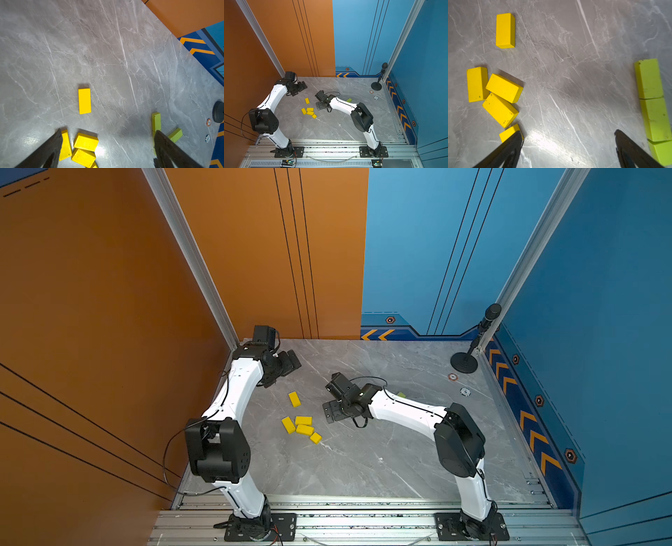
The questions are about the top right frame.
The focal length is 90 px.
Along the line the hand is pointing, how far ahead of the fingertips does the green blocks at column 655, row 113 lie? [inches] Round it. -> It's 2 inches.
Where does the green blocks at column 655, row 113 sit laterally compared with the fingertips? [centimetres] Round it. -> That's 14 centimetres right.
